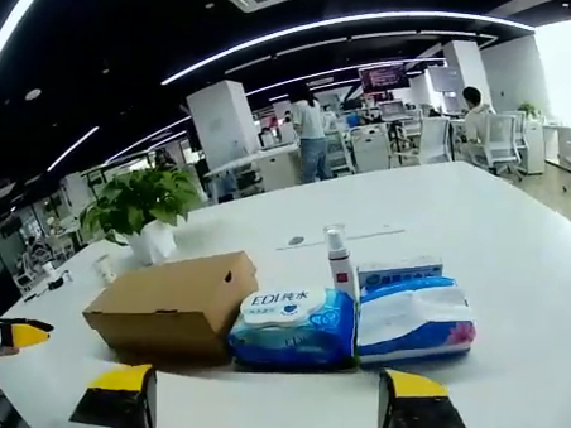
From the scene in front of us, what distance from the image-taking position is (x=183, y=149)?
5681 mm

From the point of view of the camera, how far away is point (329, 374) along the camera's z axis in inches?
10.01

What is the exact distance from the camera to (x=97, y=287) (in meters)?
0.699

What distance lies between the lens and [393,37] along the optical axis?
15.158 feet

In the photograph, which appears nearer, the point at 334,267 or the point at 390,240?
the point at 334,267

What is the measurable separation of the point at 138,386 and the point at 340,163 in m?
3.309

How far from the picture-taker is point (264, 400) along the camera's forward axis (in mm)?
237

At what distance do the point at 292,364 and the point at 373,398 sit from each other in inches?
4.10

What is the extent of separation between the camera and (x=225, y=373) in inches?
11.34

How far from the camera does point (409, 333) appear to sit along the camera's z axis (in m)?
0.213

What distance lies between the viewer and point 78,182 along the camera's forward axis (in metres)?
4.905

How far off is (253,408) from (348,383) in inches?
4.20

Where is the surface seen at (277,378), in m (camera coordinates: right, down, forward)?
(-0.007, 0.189, 0.266)

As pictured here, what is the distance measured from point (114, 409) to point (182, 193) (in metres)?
0.758

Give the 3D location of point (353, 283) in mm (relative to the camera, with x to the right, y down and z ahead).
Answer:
(93, 93, 347)

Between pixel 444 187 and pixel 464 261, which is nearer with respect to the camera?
pixel 464 261

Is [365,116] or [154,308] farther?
[365,116]
